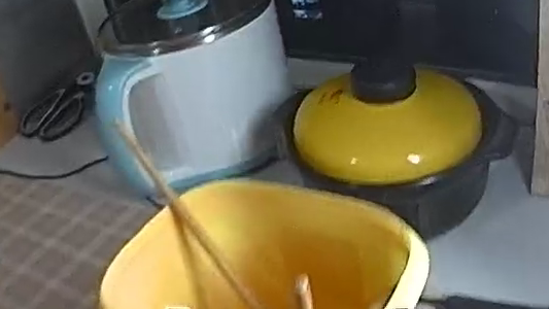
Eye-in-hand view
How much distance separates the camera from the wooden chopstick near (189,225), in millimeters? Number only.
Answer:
335
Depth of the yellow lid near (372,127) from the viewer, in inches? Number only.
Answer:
17.6
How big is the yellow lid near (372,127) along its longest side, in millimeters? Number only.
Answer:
142
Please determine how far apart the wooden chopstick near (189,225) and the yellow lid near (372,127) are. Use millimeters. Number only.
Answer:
169
